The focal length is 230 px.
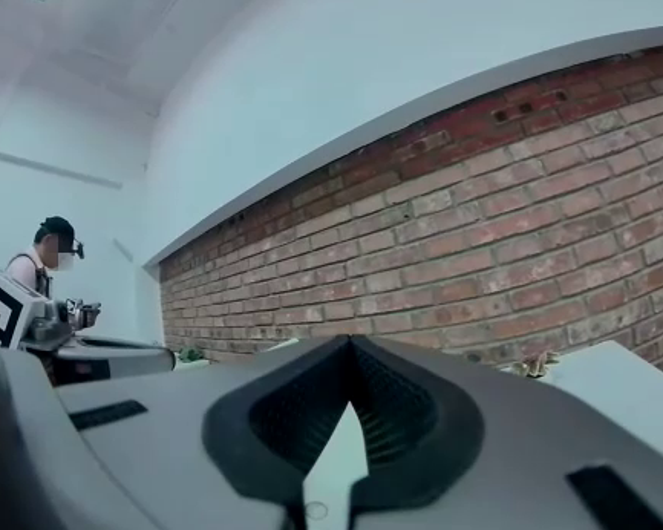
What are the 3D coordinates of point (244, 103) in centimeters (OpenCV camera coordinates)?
(-41.1, -70.6, 85.7)

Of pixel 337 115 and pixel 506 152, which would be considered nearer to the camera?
pixel 506 152

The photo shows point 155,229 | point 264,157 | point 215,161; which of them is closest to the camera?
point 264,157

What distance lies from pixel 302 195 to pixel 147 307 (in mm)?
1678

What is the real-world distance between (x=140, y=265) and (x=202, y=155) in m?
1.20

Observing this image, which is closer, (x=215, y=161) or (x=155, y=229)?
(x=215, y=161)

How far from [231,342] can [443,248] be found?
99.5cm

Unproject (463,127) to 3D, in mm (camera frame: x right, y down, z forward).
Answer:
(359, -366, 498)

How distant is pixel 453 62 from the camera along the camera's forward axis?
37.6 cm

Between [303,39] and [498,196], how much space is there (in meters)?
0.94

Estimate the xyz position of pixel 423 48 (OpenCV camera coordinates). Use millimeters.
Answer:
(235, -563, 415)

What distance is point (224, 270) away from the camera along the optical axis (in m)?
1.10

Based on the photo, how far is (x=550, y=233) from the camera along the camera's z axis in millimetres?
397

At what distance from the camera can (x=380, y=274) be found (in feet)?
2.12

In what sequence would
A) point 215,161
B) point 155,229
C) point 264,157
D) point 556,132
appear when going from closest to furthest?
point 556,132 < point 264,157 < point 215,161 < point 155,229

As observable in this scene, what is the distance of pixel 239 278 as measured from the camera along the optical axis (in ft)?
3.37

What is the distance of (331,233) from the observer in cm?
74.4

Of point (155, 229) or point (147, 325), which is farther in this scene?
point (147, 325)

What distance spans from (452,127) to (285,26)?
970mm

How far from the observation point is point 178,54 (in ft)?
4.40

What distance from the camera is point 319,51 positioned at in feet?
2.03

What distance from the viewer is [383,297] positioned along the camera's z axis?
0.64m

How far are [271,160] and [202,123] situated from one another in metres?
0.80
